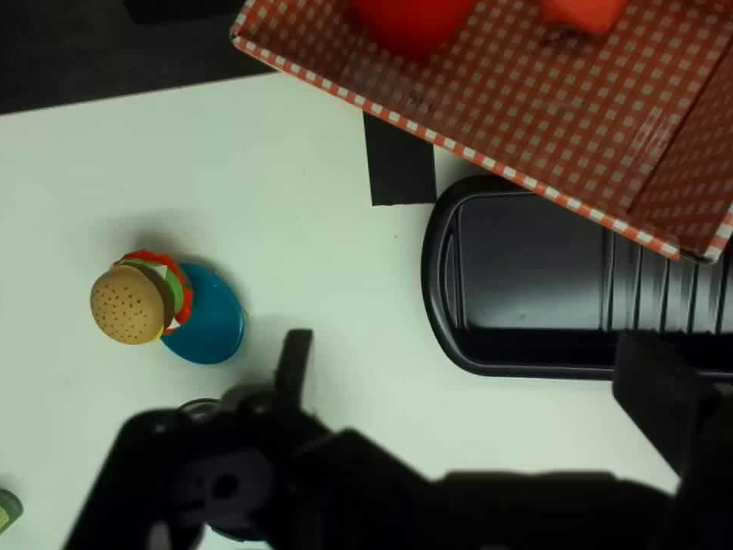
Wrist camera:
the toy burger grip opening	3.1 inches
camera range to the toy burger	17.3 inches
